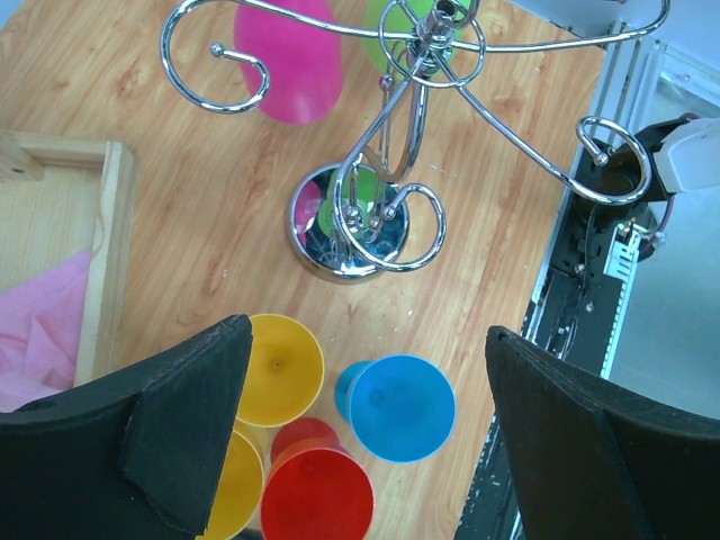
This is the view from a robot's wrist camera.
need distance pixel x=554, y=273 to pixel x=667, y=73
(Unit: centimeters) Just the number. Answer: 38.3
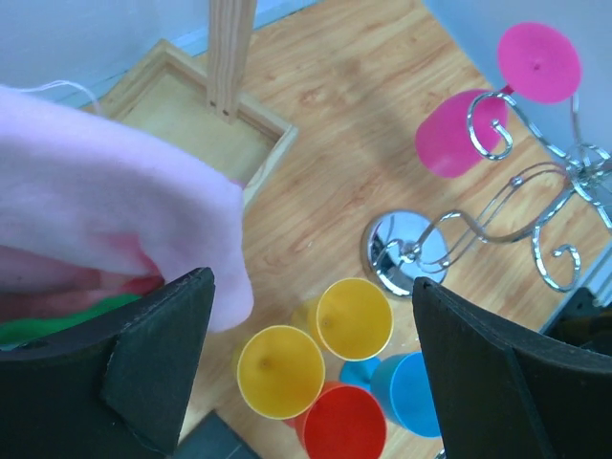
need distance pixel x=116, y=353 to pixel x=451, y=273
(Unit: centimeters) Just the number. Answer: 60.7
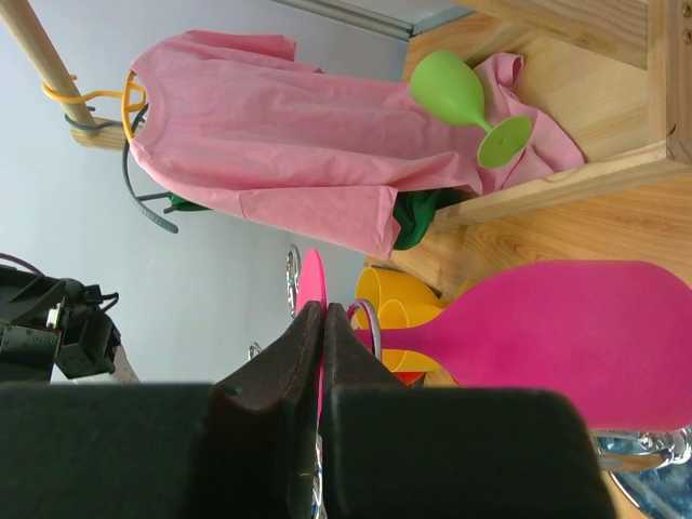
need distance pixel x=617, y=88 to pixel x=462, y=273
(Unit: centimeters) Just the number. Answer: 31.2
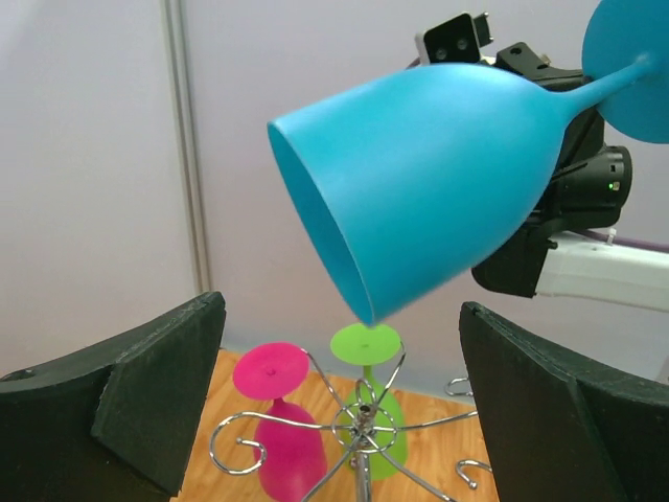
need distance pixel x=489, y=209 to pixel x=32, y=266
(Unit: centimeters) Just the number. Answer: 64.1
